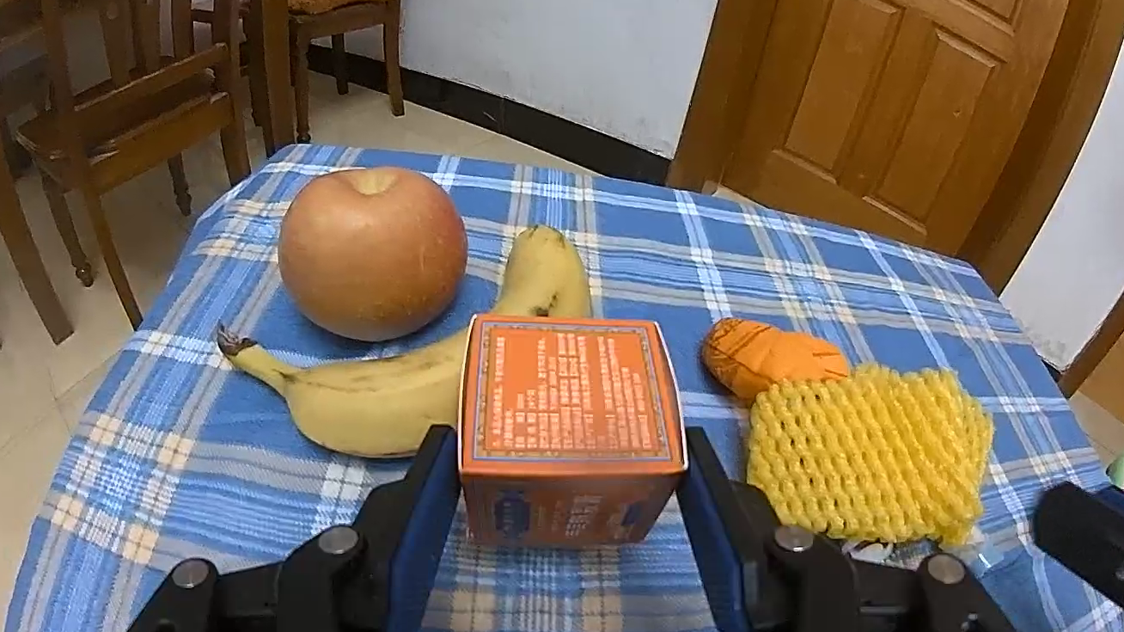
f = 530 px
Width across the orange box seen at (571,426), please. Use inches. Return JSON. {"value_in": 1.9}
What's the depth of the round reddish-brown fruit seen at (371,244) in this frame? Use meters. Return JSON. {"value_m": 0.165}
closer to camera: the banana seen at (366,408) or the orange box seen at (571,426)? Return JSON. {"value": "orange box"}
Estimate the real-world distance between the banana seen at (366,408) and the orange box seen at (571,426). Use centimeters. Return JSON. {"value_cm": 7.2}
